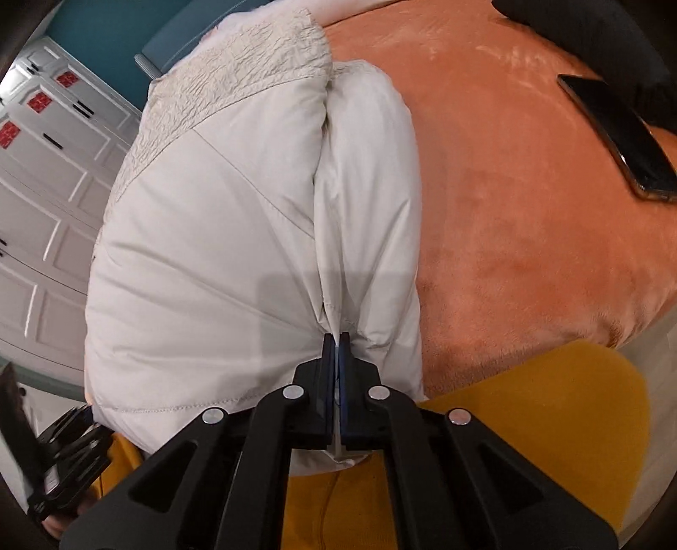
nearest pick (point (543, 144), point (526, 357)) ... Point (526, 357)
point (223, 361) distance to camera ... 4.7 inches
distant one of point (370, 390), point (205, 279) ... Point (205, 279)
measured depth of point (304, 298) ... 4.8 inches
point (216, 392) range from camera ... 4.6 inches
